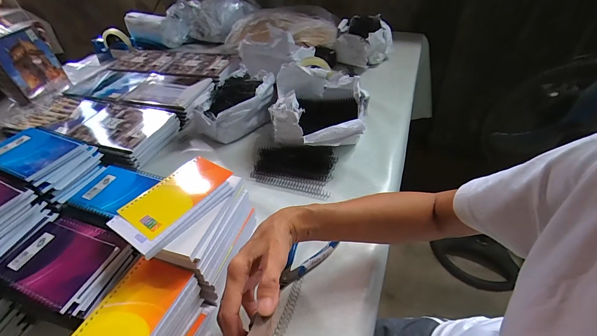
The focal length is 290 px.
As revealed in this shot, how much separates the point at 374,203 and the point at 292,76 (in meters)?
0.415

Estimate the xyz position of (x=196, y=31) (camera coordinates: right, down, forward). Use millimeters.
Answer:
(-418, -556, 1184)

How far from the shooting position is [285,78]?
2.254 feet

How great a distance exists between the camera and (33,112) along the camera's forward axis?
751 mm

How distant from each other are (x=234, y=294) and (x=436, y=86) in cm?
129.0

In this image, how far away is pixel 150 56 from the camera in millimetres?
994

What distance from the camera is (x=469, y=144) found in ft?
4.950

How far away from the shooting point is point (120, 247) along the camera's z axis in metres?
0.357

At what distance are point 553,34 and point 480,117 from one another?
15.95 inches

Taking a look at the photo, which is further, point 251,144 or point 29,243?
point 251,144

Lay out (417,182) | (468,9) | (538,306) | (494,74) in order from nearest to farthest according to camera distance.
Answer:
1. (538,306)
2. (468,9)
3. (494,74)
4. (417,182)

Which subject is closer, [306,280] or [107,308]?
[107,308]

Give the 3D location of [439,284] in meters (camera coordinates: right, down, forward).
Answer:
(0.603, 0.498, 1.234)

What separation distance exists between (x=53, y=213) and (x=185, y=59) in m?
0.681

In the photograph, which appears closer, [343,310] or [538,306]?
[538,306]

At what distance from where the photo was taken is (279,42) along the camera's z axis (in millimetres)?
964

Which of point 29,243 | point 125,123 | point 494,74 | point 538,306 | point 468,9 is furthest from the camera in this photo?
point 494,74

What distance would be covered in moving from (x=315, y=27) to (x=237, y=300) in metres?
0.949

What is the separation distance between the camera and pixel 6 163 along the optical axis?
0.412 m

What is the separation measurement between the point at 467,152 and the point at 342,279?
1.407 meters

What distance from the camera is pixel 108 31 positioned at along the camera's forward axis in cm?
106.9

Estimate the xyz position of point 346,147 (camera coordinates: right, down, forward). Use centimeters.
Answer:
(10.5, -4.5, 63.3)

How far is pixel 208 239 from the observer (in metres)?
0.353
